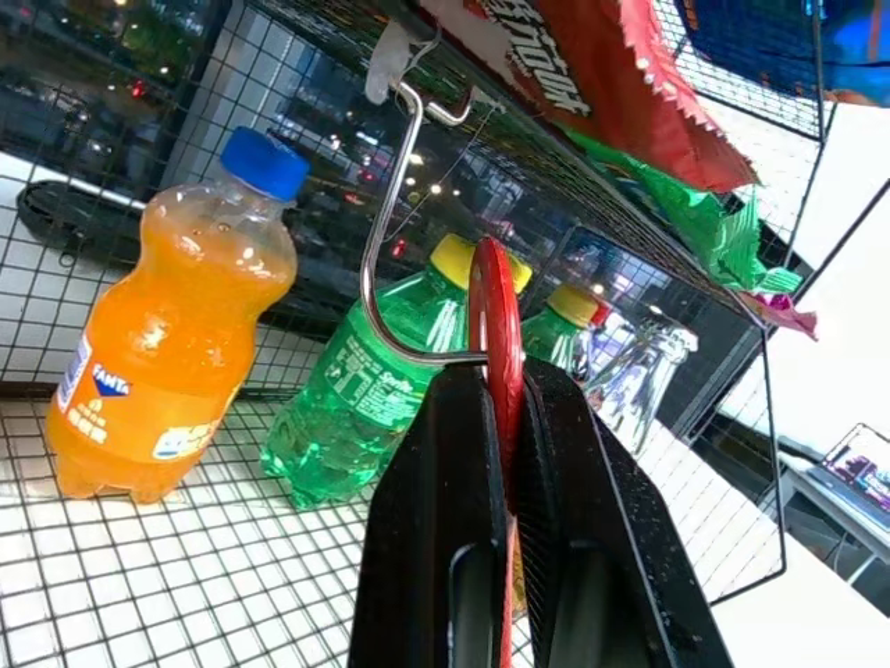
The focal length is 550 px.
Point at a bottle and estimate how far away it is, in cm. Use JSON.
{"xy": [162, 362], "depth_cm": 20.3}
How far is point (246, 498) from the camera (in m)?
0.278
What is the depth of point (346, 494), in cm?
29.8
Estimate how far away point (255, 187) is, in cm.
19.8
